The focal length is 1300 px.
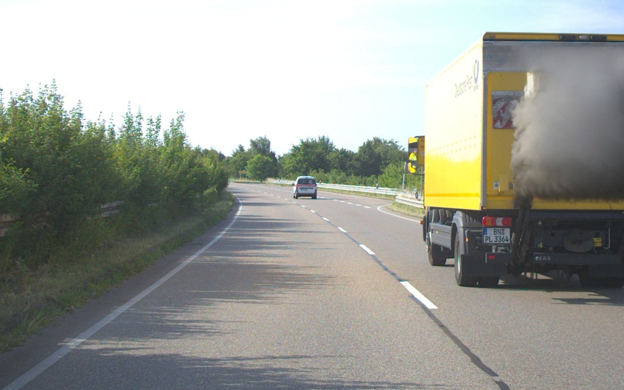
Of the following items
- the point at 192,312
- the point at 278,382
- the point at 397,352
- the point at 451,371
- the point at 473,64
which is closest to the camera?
the point at 278,382

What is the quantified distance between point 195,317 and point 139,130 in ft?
54.4

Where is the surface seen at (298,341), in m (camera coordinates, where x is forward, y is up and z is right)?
(12.46, -1.40, -0.13)

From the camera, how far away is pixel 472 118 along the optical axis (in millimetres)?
18663

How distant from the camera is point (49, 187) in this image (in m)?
16.8

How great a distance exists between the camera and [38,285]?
15879mm

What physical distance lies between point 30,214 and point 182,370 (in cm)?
709

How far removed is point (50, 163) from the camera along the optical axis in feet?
57.8

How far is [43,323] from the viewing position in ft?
42.1

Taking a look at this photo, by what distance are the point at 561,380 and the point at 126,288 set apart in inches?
366

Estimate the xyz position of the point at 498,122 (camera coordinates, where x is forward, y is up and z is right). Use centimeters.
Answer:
(1530, 84, 219)

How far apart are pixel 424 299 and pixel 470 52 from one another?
347 cm

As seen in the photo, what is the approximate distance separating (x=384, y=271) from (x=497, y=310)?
21.7ft

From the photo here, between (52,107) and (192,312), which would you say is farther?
(52,107)

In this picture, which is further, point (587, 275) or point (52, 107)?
point (52, 107)

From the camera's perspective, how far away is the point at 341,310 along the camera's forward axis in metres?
15.5

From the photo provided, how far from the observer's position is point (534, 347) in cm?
1219

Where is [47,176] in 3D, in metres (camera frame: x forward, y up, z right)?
(17.54, 0.24, -3.57)

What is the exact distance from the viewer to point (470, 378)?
10166mm

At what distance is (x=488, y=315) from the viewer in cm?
1513

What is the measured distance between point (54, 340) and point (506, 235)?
5.69m

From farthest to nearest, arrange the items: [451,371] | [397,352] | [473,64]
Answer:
1. [473,64]
2. [397,352]
3. [451,371]

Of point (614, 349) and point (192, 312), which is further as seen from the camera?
point (192, 312)
